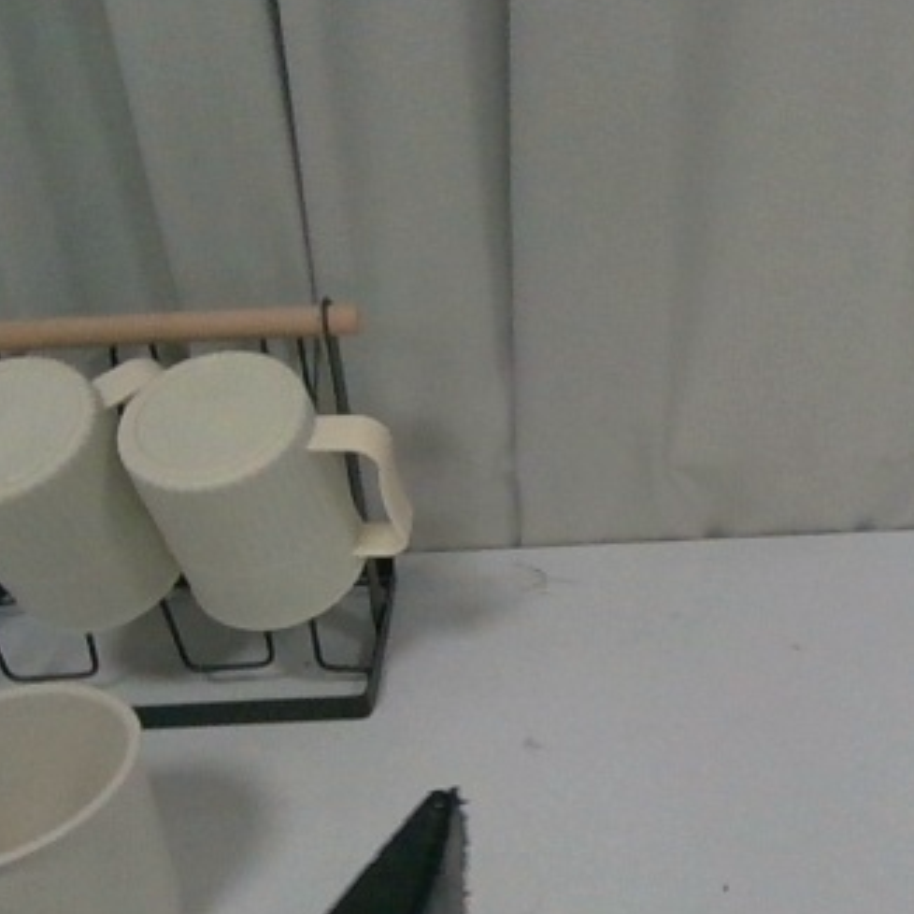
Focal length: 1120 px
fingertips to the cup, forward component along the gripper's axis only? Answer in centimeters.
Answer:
16.0
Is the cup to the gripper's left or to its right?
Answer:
left
